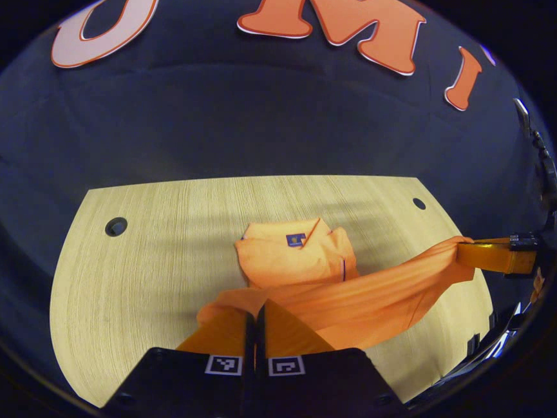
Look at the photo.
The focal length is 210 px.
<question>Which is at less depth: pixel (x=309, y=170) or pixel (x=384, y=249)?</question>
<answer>pixel (x=384, y=249)</answer>
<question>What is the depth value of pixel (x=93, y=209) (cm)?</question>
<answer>38.7</answer>
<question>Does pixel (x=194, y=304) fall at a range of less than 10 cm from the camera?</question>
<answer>no</answer>
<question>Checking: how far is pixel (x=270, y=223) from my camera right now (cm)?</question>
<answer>45.0</answer>
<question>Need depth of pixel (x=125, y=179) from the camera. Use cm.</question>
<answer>40.6</answer>
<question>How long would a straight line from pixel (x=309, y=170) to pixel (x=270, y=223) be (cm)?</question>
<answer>18.3</answer>
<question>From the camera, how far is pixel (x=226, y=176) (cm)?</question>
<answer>47.4</answer>
